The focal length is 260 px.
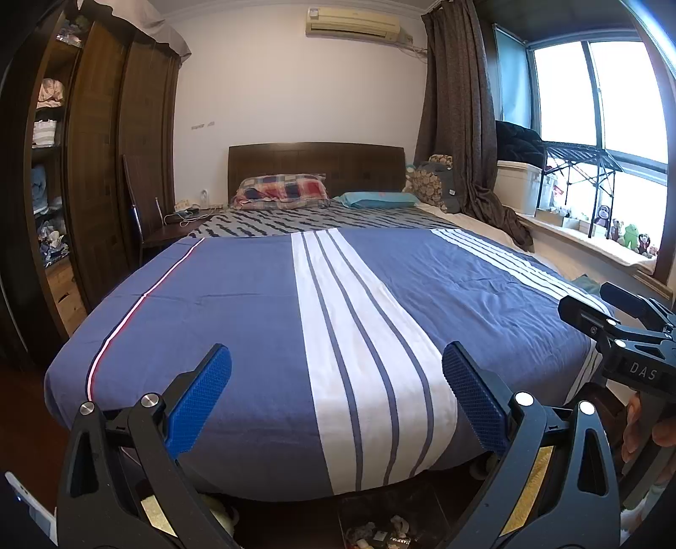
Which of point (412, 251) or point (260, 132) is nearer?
point (412, 251)

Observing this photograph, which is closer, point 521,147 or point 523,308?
point 523,308

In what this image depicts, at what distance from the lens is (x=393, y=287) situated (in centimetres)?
59.0

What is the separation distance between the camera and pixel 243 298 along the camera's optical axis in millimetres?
531

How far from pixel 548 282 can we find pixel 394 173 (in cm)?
171.5

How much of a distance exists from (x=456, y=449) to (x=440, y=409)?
13.6 cm

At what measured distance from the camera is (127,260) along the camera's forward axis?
127.9 cm

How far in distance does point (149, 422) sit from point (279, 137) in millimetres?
2201

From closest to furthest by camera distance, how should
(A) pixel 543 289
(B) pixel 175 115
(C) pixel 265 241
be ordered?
1. (A) pixel 543 289
2. (C) pixel 265 241
3. (B) pixel 175 115

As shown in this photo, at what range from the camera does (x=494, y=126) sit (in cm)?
126.1

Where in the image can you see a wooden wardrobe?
[105,168]

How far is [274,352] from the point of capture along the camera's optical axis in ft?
1.237

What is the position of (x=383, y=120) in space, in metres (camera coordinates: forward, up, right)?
(1.956, 1.313, 0.383)

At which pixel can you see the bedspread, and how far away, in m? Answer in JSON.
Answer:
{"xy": [253, 295], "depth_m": 0.550}

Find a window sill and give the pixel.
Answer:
(606, 243)

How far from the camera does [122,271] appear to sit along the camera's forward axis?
4.026 ft

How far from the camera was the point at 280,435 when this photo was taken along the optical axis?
10.79 inches

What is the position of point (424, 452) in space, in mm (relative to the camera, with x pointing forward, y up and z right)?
(320, -283, 134)

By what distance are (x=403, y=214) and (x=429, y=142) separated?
0.942 meters

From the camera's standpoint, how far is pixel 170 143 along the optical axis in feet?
5.502
